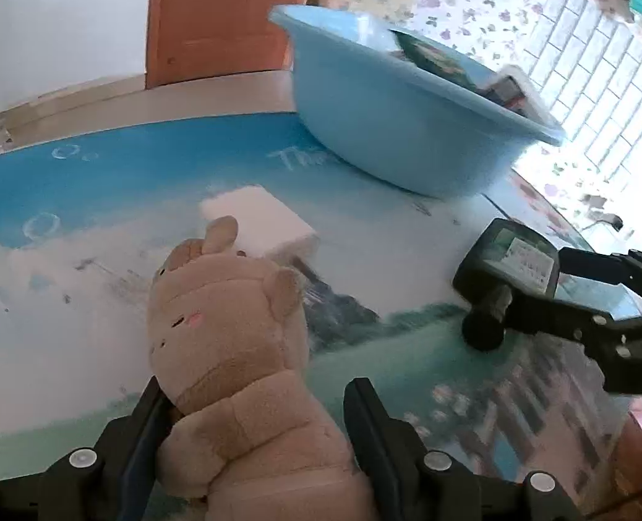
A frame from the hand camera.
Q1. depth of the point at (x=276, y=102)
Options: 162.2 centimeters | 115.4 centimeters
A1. 162.2 centimeters

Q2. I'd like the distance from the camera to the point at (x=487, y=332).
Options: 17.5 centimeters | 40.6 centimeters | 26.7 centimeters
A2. 17.5 centimeters

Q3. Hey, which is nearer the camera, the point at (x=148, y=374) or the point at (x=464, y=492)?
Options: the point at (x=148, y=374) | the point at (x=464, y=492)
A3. the point at (x=464, y=492)

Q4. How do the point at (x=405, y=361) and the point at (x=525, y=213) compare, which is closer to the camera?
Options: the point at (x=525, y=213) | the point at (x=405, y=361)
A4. the point at (x=405, y=361)

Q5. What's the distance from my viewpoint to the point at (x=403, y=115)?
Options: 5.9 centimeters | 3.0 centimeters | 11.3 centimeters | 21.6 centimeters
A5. 21.6 centimeters

